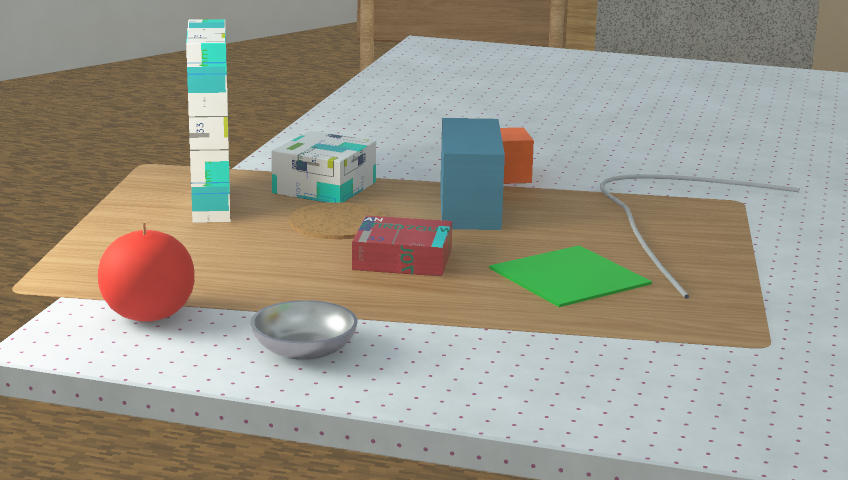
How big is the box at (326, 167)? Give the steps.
Physical span ≈ 11.1 cm
Endpoints: (272, 159), (375, 175)
Span in the image = √((375 − 272)² + (175 − 159)²) = 104 px
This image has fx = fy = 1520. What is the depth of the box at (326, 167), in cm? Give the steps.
Depth = focal length × physical span / span in the image = 1520 × 11.1 / 104 = 162.2 cm
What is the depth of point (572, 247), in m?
1.432
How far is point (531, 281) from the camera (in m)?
1.350
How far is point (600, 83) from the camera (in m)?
2.021
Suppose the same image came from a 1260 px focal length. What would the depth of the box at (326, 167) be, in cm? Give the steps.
Depth = focal length × physical span / span in the image = 1260 × 11.1 / 104 = 134.5 cm
